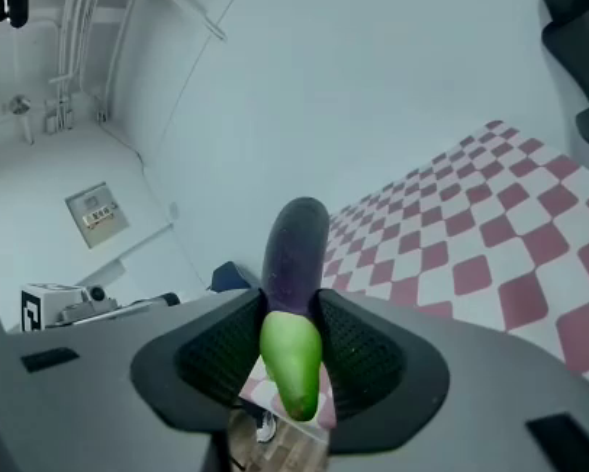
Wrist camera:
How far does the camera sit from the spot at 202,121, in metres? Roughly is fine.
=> The spot at 202,121 sits 1.34 m from the camera.
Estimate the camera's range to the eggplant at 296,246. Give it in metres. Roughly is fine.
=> Relative to the camera, the eggplant at 296,246 sits at a depth of 0.12 m.
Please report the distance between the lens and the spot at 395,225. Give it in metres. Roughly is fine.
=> The scene depth at the spot at 395,225 is 0.68 m.
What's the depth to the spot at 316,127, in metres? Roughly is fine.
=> Relative to the camera, the spot at 316,127 sits at a depth of 1.02 m.
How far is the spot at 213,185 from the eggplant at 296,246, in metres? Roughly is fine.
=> The real-world distance between the spot at 213,185 and the eggplant at 296,246 is approximately 1.70 m.
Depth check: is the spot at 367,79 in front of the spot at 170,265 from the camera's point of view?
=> Yes.
